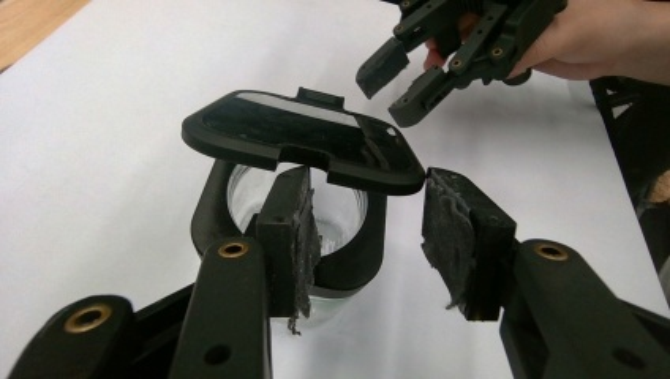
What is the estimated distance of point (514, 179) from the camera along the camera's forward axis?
27.7 cm

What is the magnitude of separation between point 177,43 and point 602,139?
406 millimetres

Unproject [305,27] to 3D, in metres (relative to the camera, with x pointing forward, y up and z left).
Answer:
(0.347, 0.165, 0.030)

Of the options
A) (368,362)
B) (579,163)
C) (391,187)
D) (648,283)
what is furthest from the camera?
(579,163)

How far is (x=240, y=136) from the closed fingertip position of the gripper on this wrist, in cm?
4.8

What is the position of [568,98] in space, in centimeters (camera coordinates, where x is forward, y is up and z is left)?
(35.3, 9.5, -24.2)

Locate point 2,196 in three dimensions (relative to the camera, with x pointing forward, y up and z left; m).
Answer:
(0.204, -0.004, 0.199)

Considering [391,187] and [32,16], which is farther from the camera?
[32,16]

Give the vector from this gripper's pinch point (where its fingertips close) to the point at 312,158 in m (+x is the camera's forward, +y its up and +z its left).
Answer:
(0.006, 0.013, 0.018)

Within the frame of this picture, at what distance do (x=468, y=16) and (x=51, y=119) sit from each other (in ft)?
0.990

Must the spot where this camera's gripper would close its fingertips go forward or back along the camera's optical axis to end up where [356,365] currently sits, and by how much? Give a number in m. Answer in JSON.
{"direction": "forward", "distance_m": 0.072}

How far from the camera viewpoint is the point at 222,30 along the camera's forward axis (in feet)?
1.062

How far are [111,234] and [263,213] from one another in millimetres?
171

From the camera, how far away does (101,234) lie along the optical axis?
0.201 meters

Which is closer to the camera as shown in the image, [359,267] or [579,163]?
[359,267]

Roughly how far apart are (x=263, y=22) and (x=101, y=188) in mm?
220

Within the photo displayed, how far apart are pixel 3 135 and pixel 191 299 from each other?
262 mm

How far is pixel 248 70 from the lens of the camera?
0.980 ft

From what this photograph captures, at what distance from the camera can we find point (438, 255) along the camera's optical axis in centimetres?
9.6

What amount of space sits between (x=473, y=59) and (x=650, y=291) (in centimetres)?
20.8

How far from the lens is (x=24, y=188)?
208 millimetres

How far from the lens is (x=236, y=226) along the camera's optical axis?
0.128 metres

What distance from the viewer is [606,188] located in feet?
0.949

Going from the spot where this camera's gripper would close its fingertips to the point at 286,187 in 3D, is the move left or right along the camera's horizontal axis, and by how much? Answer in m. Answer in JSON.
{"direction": "left", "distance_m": 0.023}

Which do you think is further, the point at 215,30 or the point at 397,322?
the point at 215,30

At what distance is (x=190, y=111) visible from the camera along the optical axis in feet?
0.863

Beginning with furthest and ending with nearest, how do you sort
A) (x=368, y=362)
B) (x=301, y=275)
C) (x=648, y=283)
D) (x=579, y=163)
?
(x=579, y=163)
(x=648, y=283)
(x=368, y=362)
(x=301, y=275)
